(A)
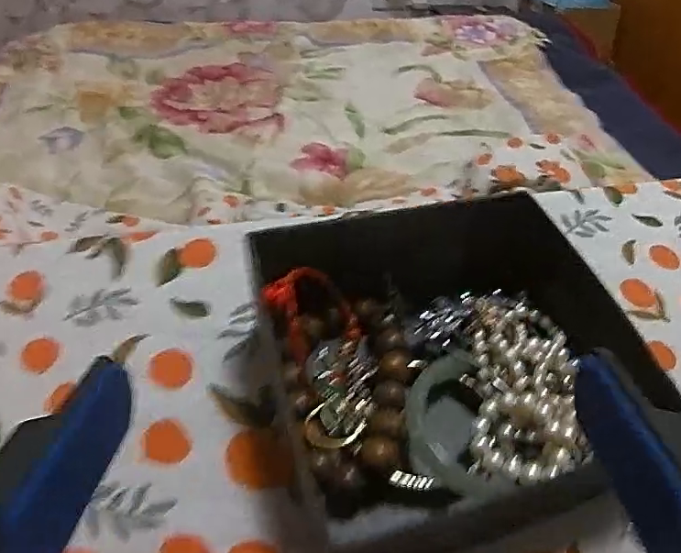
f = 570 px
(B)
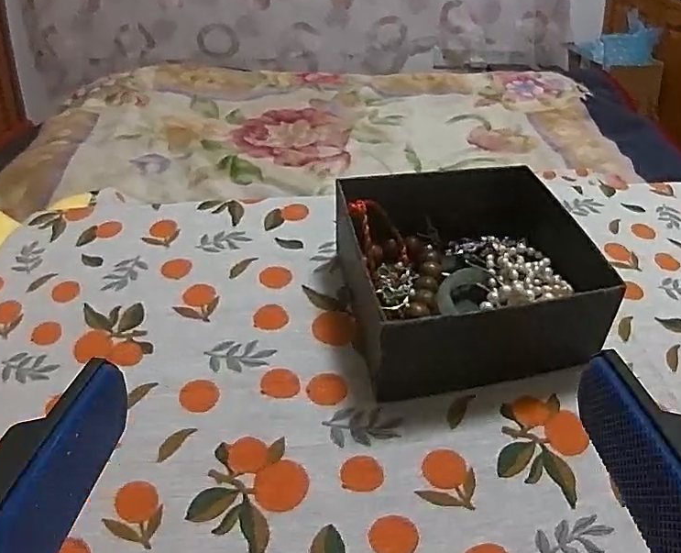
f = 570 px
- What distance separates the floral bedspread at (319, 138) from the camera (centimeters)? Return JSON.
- {"answer_cm": 115}
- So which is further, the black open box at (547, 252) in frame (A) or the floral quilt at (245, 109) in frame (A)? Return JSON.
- {"answer": "floral quilt"}
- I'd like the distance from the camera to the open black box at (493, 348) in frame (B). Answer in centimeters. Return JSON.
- {"answer_cm": 26}
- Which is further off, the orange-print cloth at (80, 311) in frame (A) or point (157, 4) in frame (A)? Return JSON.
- {"answer": "point (157, 4) in frame (A)"}
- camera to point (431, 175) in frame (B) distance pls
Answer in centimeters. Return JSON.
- {"answer_cm": 34}
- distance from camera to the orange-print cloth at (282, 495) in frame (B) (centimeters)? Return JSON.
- {"answer_cm": 24}
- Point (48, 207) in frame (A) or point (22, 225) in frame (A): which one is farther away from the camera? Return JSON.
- {"answer": "point (48, 207) in frame (A)"}
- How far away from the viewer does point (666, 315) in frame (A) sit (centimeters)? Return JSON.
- {"answer_cm": 27}
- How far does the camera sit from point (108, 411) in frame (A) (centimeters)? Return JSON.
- {"answer_cm": 10}
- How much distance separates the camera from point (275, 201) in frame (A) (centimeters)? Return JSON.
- {"answer_cm": 75}
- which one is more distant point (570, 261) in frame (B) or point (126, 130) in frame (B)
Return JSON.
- {"answer": "point (126, 130) in frame (B)"}
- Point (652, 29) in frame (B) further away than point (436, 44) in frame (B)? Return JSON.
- {"answer": false}
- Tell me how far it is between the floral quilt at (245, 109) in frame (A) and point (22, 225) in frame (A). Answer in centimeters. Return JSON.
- {"answer_cm": 53}
